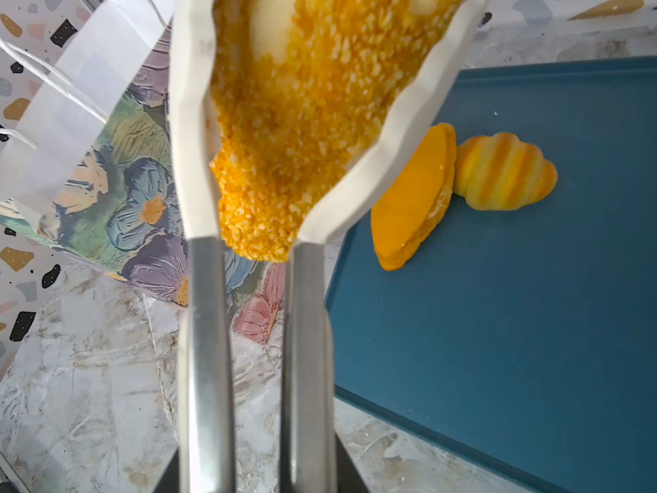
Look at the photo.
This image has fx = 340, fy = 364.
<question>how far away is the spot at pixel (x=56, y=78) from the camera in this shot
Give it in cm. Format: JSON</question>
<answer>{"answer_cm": 24.3}</answer>
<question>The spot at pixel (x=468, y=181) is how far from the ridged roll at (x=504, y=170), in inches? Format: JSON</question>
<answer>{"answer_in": 1.1}</answer>
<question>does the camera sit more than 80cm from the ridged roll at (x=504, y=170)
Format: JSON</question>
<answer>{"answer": false}</answer>
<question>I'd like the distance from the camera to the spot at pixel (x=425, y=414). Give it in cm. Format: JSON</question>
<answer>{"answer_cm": 31.7}</answer>
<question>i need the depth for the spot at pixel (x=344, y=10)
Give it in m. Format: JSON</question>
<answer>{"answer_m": 0.096}</answer>
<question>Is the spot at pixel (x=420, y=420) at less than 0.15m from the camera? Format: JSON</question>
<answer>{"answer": false}</answer>
